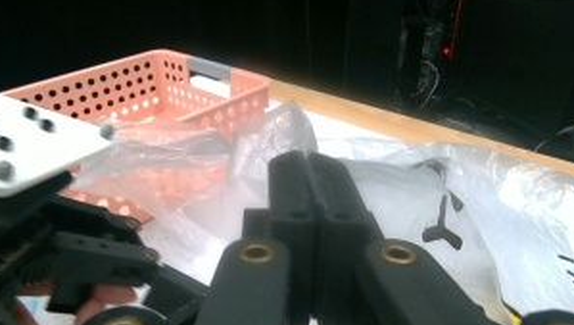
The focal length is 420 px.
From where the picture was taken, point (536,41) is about 1.59 m away.
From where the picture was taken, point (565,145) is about 1.56 m away.
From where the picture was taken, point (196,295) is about 0.20 m away.
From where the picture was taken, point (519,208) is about 0.33 m away.
